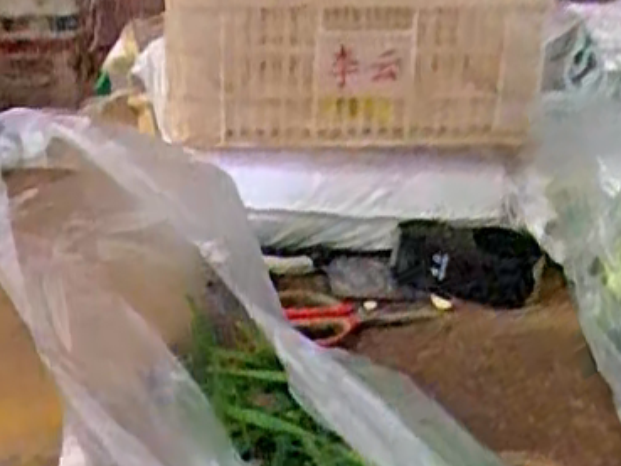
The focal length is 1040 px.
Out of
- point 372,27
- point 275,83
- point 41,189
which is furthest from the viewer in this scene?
point 372,27

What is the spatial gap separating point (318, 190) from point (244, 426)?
1.450ft

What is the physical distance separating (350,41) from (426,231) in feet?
0.720

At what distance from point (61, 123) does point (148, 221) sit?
0.093 m

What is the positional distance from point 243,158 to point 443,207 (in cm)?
25.7

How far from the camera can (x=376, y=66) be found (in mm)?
1090

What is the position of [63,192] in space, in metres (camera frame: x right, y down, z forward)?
(-0.136, -0.022, 0.566)

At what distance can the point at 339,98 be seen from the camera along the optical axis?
42.64 inches

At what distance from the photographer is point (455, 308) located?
3.625ft

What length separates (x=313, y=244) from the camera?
3.810ft

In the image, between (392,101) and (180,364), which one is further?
(392,101)

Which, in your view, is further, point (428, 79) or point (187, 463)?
point (428, 79)

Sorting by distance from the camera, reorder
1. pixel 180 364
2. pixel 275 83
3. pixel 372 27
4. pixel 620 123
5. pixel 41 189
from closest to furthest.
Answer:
1. pixel 41 189
2. pixel 180 364
3. pixel 275 83
4. pixel 372 27
5. pixel 620 123

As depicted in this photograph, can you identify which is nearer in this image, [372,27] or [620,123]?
[372,27]

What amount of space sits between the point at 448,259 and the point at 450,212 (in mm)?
83

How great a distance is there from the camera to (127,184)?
1.900 ft

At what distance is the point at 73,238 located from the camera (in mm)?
603

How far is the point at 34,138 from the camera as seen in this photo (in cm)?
54.7

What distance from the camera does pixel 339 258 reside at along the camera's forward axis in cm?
117.8

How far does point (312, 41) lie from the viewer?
40.64 inches

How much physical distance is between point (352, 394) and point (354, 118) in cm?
62.5

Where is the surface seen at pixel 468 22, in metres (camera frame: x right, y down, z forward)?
(0.164, -0.218, 1.079)

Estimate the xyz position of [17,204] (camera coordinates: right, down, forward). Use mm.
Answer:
(-162, -16, 567)
